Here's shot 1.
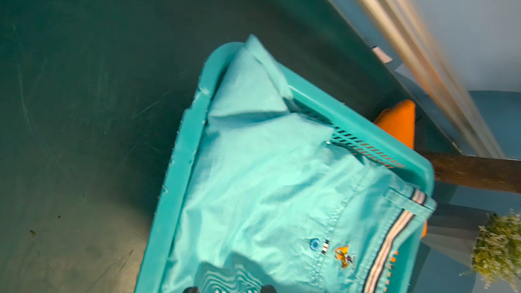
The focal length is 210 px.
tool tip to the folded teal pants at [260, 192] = 13 centimetres.
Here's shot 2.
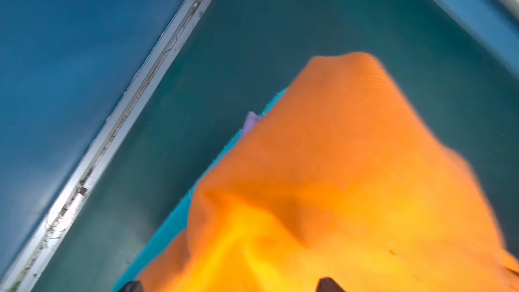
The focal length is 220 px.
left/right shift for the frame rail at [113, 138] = Left 14 centimetres.
